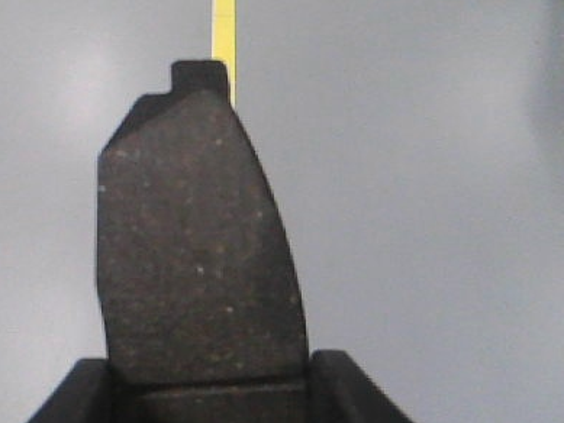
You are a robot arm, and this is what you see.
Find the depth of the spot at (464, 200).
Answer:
About 1.41 meters
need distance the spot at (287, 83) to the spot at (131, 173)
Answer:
About 1.50 meters
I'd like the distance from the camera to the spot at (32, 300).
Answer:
About 1.19 meters
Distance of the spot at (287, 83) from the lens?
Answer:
About 1.60 meters
